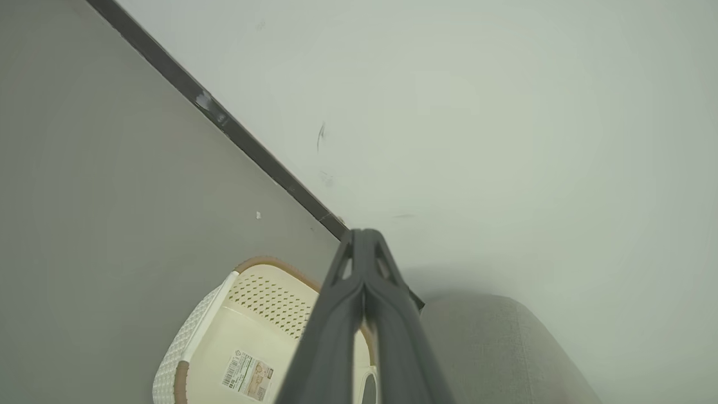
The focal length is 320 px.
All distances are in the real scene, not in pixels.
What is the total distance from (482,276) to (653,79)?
1.693ft

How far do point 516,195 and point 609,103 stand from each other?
21.5 centimetres

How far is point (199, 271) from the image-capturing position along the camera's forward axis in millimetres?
503

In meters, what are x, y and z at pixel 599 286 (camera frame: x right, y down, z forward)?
(0.555, 0.196, 0.697)

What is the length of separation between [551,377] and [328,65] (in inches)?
26.02

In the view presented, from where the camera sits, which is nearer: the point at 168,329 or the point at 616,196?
the point at 168,329

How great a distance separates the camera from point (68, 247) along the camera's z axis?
0.386 metres

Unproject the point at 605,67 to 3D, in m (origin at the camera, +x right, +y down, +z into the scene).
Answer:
(0.356, -0.194, 0.424)

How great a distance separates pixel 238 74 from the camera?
0.571m

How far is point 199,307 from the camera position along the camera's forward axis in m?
0.438

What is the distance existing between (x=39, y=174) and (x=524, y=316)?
81.6cm

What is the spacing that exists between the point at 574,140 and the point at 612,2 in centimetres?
20.7

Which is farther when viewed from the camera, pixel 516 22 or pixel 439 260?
pixel 439 260

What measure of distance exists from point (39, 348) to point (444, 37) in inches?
25.22

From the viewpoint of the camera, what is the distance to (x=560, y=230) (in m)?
0.627

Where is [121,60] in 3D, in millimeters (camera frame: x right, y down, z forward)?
(-420, -250, 540)

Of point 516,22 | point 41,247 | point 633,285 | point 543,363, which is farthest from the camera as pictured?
point 633,285

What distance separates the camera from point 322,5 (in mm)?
466

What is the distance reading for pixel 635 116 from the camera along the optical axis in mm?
454

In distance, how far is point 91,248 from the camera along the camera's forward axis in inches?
15.94

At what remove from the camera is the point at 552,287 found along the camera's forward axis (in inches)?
28.95

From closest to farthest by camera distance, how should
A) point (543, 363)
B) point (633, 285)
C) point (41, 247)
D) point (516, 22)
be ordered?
point (41, 247) → point (516, 22) → point (543, 363) → point (633, 285)
